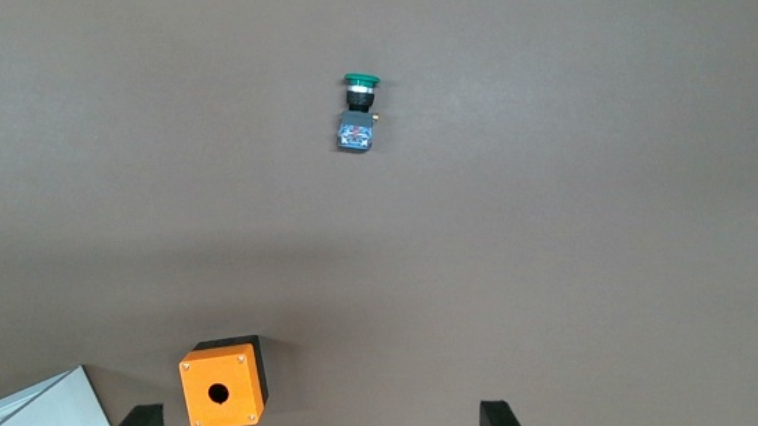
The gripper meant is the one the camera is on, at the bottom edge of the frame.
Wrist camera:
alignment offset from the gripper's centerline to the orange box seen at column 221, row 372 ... Left 12.7 cm, down 14.6 cm.
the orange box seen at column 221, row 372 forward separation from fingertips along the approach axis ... 37.6 cm.
